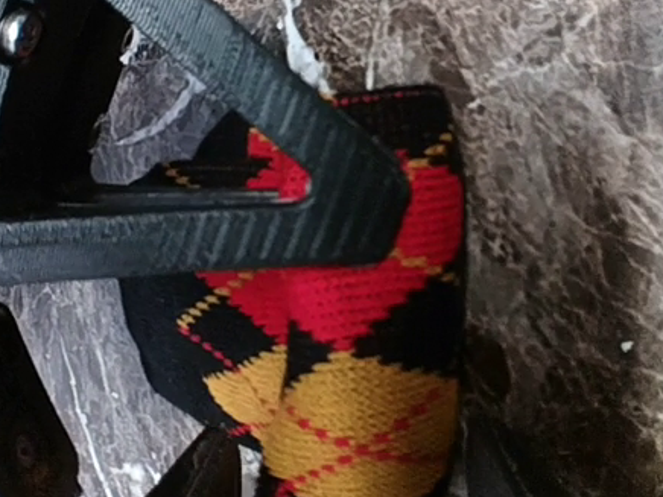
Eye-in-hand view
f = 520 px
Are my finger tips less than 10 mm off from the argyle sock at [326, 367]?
no
